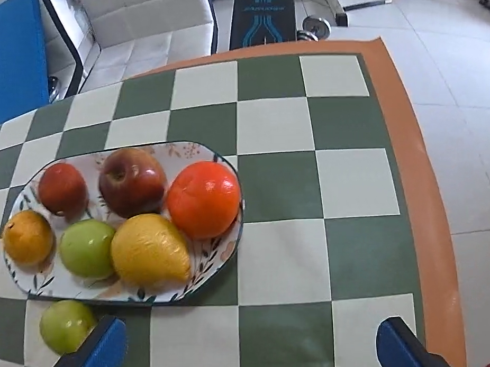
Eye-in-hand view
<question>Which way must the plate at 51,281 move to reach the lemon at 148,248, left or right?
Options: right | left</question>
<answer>right</answer>
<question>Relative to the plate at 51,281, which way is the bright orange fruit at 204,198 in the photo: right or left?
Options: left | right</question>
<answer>right</answer>
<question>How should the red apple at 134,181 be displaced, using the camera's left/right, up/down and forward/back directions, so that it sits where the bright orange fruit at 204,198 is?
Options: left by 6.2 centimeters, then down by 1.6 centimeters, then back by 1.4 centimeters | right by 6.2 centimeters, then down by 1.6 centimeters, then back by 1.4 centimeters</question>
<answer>right by 6.2 centimeters, then down by 1.6 centimeters, then back by 1.4 centimeters</answer>
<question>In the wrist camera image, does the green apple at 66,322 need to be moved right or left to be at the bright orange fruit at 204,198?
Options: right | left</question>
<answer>right</answer>
